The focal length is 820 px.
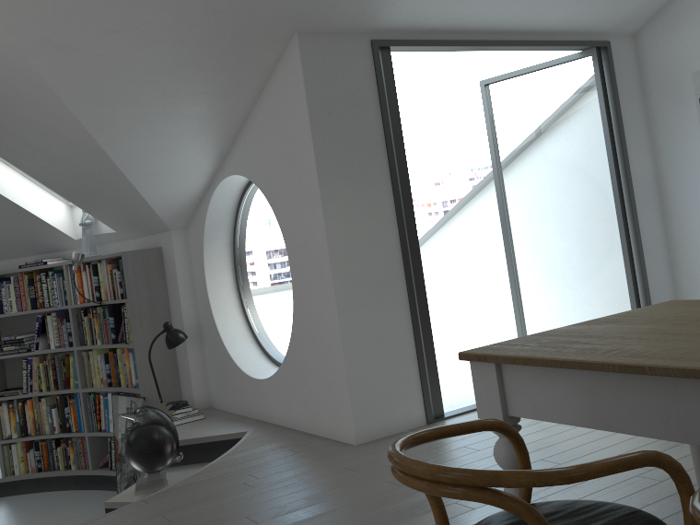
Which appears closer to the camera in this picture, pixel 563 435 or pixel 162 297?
pixel 563 435

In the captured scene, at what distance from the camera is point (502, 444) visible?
2.47 meters

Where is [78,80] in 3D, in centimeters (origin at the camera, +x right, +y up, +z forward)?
(-151, 101, 446)

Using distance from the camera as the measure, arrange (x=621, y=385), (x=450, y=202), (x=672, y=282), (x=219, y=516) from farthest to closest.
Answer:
(x=450, y=202)
(x=672, y=282)
(x=219, y=516)
(x=621, y=385)

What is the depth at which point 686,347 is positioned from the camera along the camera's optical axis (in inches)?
81.5

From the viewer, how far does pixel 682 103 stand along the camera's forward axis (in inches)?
240

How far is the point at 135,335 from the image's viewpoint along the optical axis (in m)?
6.70

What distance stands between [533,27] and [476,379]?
12.7 ft

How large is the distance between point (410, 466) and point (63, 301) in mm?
6337

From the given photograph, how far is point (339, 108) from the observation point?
16.0ft

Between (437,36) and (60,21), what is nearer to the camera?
(60,21)

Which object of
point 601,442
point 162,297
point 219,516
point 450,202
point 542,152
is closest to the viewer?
point 219,516

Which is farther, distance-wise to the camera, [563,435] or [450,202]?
[450,202]

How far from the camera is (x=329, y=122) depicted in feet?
15.9

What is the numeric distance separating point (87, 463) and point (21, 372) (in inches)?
46.0

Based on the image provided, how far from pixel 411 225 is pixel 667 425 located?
327 cm

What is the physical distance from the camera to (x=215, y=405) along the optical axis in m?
6.64

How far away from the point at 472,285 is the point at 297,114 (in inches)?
166

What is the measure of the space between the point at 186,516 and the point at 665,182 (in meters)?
4.39

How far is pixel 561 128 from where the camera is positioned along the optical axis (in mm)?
26682

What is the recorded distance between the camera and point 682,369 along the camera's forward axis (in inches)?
72.7

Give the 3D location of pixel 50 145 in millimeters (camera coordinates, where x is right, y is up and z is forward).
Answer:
(-2068, 803, 5533)

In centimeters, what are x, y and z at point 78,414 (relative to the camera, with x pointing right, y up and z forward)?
(-245, -137, 740)
